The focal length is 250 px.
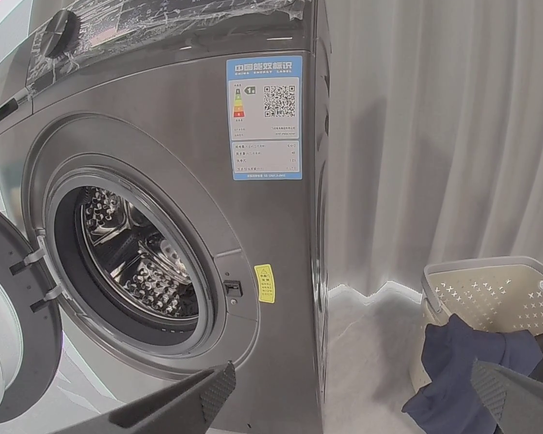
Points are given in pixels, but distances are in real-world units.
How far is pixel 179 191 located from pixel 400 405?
2.262 ft

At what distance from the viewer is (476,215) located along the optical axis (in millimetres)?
688

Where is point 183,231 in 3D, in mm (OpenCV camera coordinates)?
(-104, 16, 303)

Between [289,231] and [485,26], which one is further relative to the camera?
[485,26]

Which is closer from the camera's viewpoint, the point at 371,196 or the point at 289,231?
the point at 289,231

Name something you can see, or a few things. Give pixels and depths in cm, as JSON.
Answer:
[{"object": "steel drum", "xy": [141, 257], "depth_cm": 71.8}]

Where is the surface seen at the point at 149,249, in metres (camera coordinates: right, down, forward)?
(-0.361, 0.088, 0.732)

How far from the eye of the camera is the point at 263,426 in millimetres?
455

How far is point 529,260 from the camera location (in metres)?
0.426

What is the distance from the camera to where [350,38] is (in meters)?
0.656

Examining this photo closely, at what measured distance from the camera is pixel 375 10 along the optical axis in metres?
0.567

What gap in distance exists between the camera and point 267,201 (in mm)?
252

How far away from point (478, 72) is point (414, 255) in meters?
0.686

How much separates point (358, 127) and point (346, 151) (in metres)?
0.088

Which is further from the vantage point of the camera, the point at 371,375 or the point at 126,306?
the point at 371,375

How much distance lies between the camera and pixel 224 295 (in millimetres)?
323

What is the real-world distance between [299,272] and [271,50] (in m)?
0.219

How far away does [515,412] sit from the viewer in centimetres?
3.9
